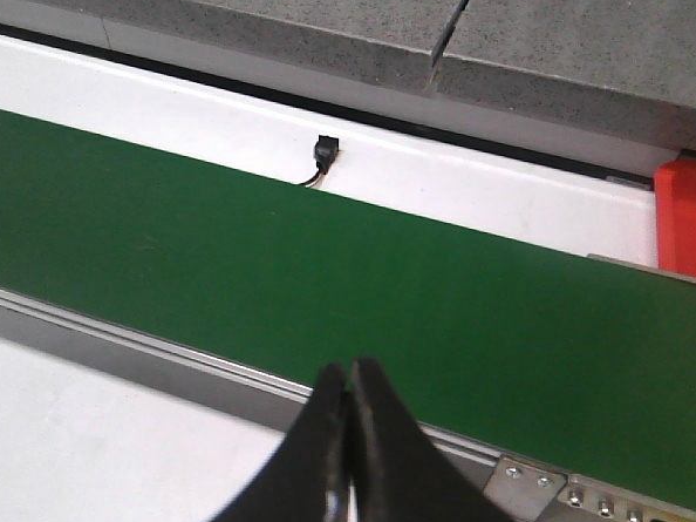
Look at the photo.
Q: In terms of distance to the camera, which is greater: point (389, 231) or point (415, 372)?
A: Point (389, 231).
Q: Which is the more faraway one, point (232, 135) or point (462, 411)?
A: Point (232, 135).
Q: What's the camera depth reading for point (86, 514)? A rough figure will do. Say it as you would aloud.
A: Thirteen inches.
Q: How far does point (114, 346) lie from the point of view of this shot? A rough figure will do. Say it as you would aloud.
A: Fourteen inches.
Q: Looking at this photo, what's the depth of point (625, 279)? A rough figure will do. Say it as you would aloud.
A: Fifteen inches.
Q: How far is point (462, 411) to point (389, 231)? A rough figure will do. Say it as you would aloud.
A: Five inches.
